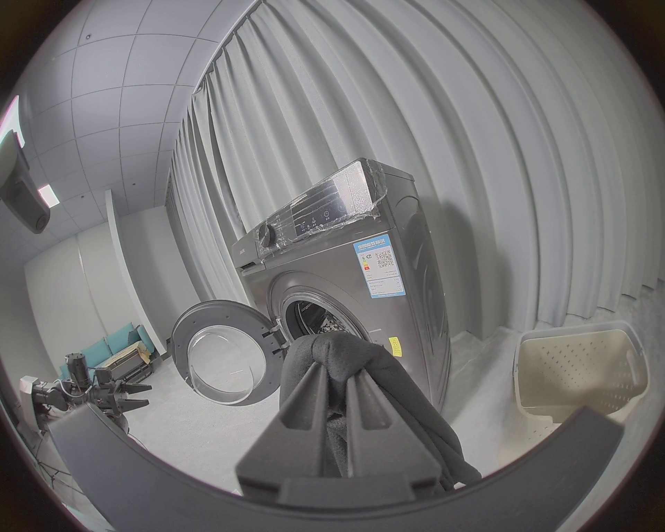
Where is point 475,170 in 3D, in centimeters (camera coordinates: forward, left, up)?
(55.7, -57.2, 38.1)

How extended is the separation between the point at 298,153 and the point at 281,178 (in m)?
0.208

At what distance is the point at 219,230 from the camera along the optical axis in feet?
4.617

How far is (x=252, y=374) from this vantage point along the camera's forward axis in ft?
1.711

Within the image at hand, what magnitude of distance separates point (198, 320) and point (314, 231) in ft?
1.754

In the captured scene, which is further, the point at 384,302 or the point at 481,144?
the point at 481,144

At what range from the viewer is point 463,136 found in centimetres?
52.9

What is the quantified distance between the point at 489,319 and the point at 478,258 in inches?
13.13

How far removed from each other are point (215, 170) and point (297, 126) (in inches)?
36.78

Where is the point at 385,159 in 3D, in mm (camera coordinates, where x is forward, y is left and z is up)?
(714, -233, 469)

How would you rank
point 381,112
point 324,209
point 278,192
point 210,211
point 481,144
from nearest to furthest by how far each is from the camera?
1. point 324,209
2. point 481,144
3. point 381,112
4. point 278,192
5. point 210,211

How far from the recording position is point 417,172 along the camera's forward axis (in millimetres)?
672

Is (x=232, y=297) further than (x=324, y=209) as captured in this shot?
Yes

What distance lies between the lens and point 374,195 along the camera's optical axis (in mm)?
261

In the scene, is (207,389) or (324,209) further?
(207,389)

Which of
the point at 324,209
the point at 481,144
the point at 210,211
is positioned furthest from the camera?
the point at 210,211

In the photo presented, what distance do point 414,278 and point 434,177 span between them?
609 mm

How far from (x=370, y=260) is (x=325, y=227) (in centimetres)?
10.1

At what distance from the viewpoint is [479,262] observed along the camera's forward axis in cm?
62.1

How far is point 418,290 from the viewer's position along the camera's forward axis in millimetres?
314

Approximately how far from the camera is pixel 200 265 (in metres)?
2.136

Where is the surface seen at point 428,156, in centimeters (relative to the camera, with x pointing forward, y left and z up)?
(63.7, -40.4, 46.2)

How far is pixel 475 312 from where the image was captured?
0.716 meters
